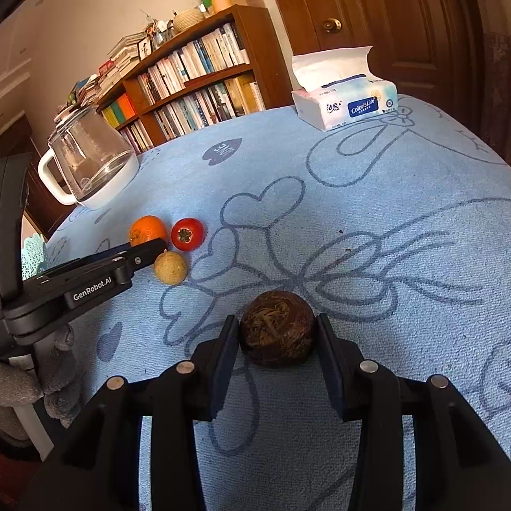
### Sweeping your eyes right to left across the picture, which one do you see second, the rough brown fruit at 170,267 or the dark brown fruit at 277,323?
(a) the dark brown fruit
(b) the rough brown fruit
b

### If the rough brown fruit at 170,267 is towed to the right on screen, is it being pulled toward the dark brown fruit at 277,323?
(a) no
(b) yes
b

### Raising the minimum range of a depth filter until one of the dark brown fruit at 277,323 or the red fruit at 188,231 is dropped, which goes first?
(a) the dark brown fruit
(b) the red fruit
a

